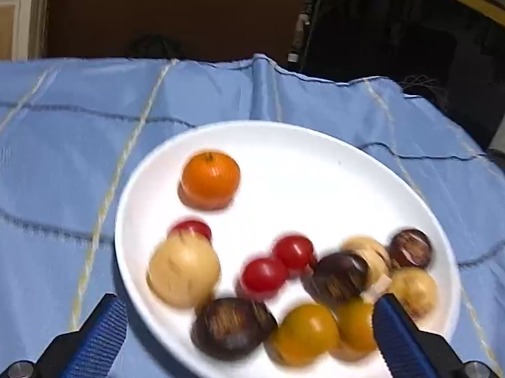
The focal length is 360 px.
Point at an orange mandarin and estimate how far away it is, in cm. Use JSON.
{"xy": [211, 179], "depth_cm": 25.6}
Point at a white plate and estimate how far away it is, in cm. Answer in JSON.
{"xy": [312, 154], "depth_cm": 33.3}
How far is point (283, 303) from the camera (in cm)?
23.1
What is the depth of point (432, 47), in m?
1.057
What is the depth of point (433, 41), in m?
1.041
